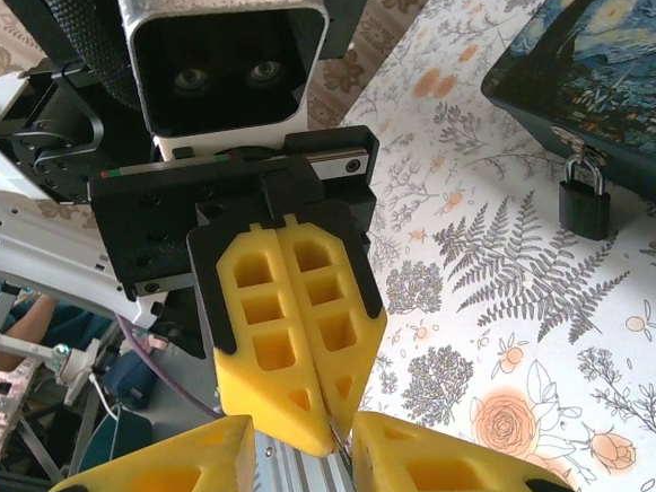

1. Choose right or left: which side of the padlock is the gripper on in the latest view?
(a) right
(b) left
(b)
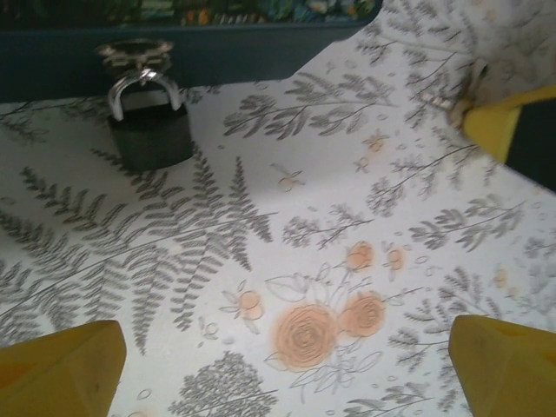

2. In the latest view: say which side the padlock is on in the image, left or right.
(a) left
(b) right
(a)
